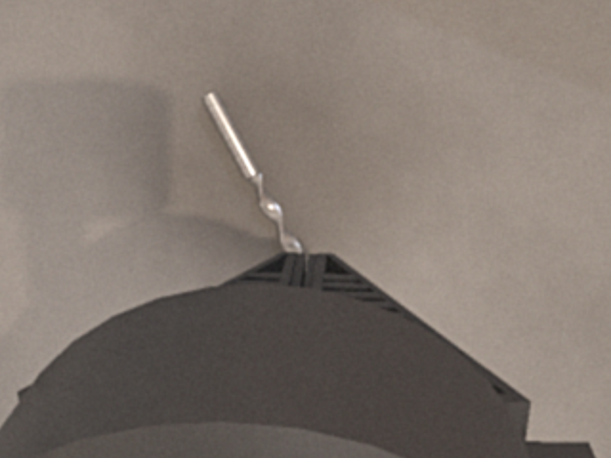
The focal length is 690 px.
1. What's the range from the camera to the tray at (394, 79)? No need to be exact. Say it as you would aloud.
eighteen centimetres
2. From this vantage point, how far off is the spot at (50, 409)? No need to be exact. Say it as you would aloud.
seven centimetres
3. How far does the spot at (195, 104) lie from the point of view of this shot? No need to be exact. Say it as you would aloud.
eighteen centimetres
4. Tell me the distance from the viewpoint to the spot at (96, 172). No need to be exact. Say it as you would aloud.
eighteen centimetres
5. Could you check if the spot at (569, 226) is closer to the camera than 40 centimetres?
yes
6. How far away does the spot at (451, 182) sit from the point where this was shot? No need to be exact. Say it as you would aloud.
eighteen centimetres
